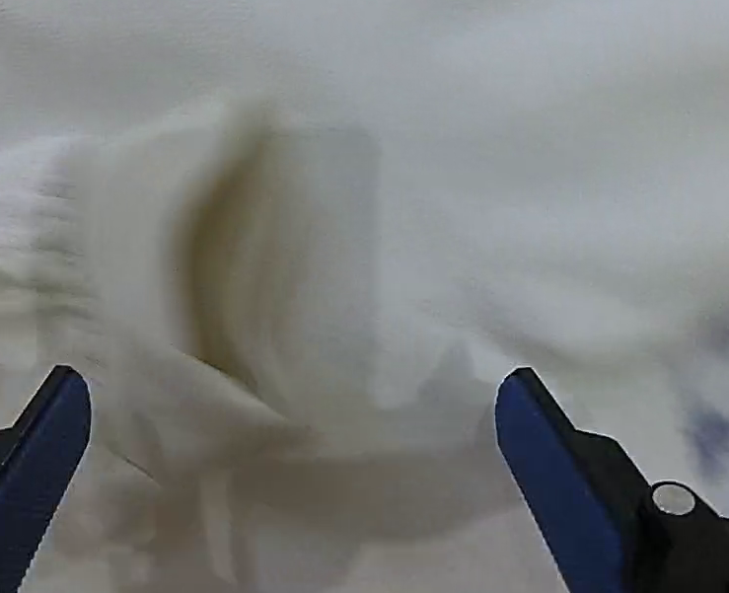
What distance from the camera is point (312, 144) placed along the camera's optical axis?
0.588ft

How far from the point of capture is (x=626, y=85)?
16.6 cm

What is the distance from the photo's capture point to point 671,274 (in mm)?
169

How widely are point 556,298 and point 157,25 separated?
15.4 cm

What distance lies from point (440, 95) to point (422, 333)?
0.071m

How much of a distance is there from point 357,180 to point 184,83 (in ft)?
0.216

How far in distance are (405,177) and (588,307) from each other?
6.8 centimetres

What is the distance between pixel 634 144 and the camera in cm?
16.9

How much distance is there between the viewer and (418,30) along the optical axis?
0.569 feet

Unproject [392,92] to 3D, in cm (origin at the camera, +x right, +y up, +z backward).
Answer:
(0.9, 6.1, -17.6)

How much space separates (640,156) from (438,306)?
0.253 feet

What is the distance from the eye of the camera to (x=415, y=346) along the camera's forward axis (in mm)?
181

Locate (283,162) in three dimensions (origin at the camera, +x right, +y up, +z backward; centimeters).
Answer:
(-2.4, 4.0, -17.8)

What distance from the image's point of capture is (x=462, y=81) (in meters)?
0.173

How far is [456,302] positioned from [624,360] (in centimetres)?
5.8

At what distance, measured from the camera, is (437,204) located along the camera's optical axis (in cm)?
17.9

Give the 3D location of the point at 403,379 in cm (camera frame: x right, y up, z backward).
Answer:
(1.2, -2.5, -18.2)

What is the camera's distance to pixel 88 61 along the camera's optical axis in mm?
185
